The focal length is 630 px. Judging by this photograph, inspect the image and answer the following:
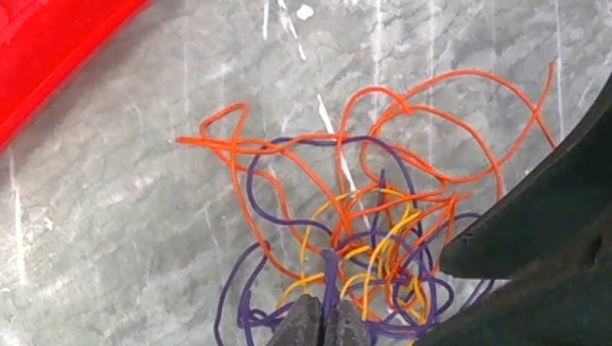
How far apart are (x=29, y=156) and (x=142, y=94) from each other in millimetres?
50

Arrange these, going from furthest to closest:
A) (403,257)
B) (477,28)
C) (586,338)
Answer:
(477,28), (403,257), (586,338)

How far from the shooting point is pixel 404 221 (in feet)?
0.959

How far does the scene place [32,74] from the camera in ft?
0.729

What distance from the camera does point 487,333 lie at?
0.579 feet

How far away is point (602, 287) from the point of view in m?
0.152

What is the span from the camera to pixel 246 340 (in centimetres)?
26.6

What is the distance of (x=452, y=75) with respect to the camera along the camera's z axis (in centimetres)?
31.0

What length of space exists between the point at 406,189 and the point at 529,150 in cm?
7.4

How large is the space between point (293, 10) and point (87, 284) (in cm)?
14.8

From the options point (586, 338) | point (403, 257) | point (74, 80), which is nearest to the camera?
point (586, 338)

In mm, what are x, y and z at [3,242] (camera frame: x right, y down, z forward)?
(-116, 27, 246)

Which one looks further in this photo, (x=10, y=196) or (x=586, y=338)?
(x=10, y=196)

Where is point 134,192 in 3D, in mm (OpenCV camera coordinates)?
(-70, 9, 262)

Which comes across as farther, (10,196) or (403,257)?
(403,257)

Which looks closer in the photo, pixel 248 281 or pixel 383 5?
pixel 248 281

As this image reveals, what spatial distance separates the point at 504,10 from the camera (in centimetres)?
32.3

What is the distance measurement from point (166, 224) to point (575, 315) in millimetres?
167

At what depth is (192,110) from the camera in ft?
0.895

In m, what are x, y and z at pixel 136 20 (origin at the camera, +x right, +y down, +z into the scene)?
(-0.069, -0.062, 0.271)

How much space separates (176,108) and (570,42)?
0.210 m

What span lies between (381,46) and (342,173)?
6.4cm

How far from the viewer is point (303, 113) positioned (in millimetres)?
286
